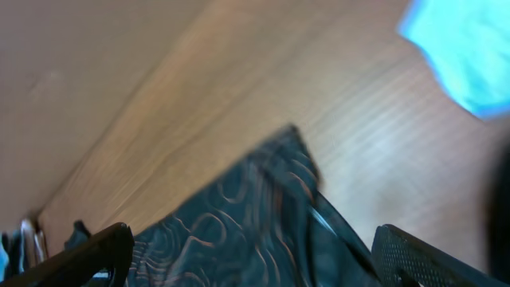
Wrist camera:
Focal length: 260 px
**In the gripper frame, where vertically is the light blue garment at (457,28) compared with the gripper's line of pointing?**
You need 0.069 meters up.

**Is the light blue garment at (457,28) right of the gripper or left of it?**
Right, that's it.

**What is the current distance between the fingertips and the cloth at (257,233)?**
0.226 meters, roughly.

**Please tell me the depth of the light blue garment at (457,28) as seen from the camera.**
The light blue garment at (457,28) sits about 0.211 meters away.

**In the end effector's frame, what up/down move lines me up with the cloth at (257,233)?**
The up/down offset of the cloth at (257,233) from the tool axis, in the gripper's own frame, is 0.156 meters down.

